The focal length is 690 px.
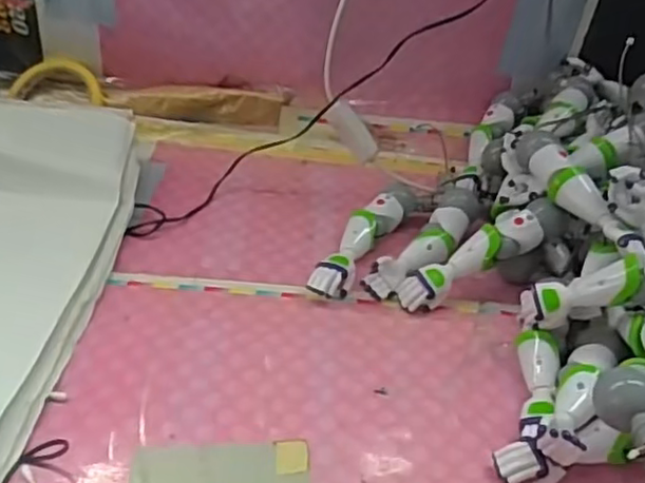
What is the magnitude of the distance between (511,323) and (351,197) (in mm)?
202

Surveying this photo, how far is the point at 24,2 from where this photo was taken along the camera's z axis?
685 mm

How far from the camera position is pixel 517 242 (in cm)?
53.0

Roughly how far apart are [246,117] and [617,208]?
1.252ft

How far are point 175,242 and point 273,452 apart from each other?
0.27 m

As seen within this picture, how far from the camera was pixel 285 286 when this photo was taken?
1.793 ft

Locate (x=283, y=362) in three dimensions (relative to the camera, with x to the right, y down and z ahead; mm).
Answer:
(-27, 85, 487)

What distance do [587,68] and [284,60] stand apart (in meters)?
0.30

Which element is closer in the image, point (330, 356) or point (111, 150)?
point (330, 356)

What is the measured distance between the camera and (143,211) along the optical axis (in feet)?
2.00

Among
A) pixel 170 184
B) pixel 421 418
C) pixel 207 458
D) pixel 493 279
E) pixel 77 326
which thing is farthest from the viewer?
pixel 170 184

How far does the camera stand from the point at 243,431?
439 millimetres

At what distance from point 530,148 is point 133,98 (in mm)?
402

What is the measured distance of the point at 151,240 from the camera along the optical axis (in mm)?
584

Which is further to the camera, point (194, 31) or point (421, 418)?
point (194, 31)

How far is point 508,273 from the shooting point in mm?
562

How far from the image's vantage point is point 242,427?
1.450 feet

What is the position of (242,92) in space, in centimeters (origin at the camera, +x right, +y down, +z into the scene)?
(-8.2, -15.4, 71.5)

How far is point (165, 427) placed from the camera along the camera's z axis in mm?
440

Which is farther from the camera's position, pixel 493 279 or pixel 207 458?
pixel 493 279

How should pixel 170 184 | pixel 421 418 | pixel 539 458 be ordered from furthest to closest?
pixel 170 184 > pixel 421 418 > pixel 539 458

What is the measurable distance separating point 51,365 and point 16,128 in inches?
9.81

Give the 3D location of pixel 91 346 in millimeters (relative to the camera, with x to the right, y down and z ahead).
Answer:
(-161, 73, 490)
